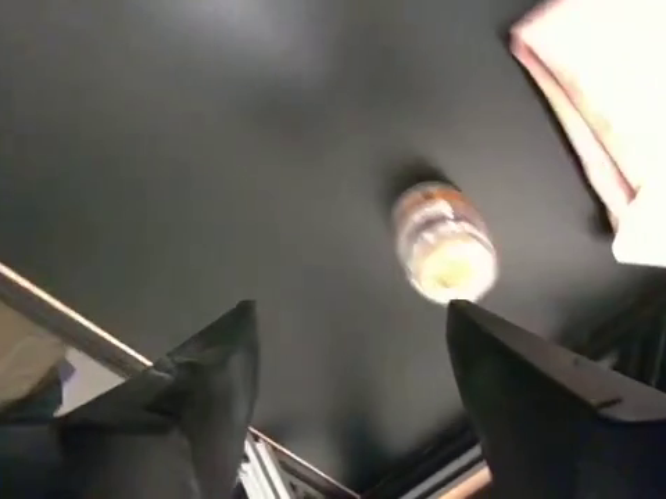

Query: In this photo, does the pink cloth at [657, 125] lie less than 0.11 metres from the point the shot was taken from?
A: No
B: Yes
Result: A: No
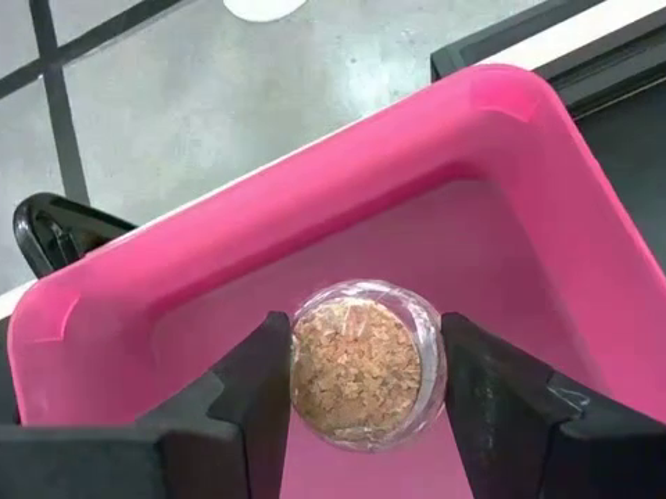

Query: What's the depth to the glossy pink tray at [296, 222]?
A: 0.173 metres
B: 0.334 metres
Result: A: 0.173 metres
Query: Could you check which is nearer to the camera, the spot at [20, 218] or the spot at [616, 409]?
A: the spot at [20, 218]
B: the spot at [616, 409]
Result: B: the spot at [616, 409]
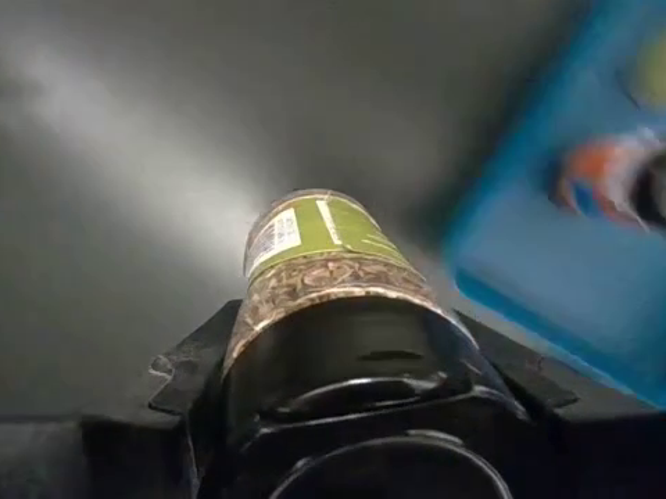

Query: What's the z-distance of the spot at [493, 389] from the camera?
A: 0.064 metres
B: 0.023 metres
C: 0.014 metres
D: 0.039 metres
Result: A: 0.064 metres
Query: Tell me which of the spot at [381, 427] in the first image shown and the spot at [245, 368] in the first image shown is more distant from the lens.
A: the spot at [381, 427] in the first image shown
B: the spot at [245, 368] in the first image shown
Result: A: the spot at [381, 427] in the first image shown
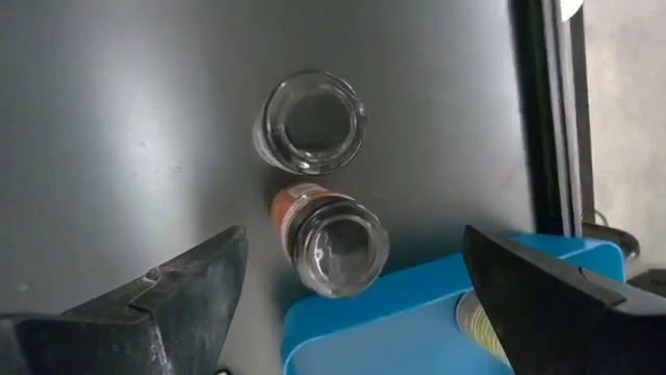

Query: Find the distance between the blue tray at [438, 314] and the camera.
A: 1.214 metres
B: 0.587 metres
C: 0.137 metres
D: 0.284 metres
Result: D: 0.284 metres
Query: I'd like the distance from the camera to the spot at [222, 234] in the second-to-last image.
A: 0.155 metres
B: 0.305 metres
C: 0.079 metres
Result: B: 0.305 metres
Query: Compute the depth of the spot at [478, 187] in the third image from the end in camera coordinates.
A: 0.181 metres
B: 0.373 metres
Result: A: 0.181 metres
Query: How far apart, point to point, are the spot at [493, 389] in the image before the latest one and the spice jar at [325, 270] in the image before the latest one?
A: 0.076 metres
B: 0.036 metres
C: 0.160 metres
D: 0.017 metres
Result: B: 0.036 metres
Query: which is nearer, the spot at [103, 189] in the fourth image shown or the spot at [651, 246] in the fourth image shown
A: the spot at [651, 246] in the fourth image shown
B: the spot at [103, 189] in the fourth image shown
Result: B: the spot at [103, 189] in the fourth image shown
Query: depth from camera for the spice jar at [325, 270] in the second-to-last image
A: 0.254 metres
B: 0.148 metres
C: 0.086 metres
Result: C: 0.086 metres
